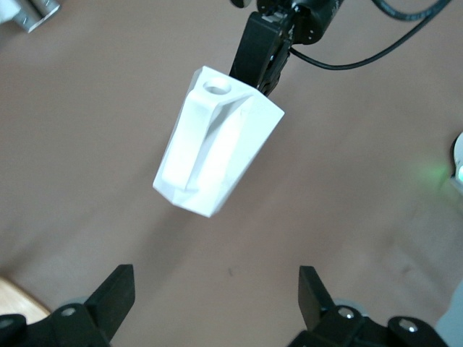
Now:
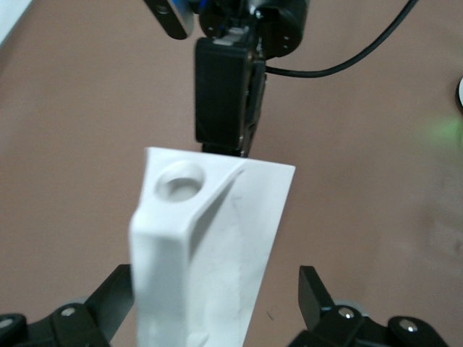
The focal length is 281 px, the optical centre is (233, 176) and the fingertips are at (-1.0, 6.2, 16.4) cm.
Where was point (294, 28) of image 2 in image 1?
[319, 27]
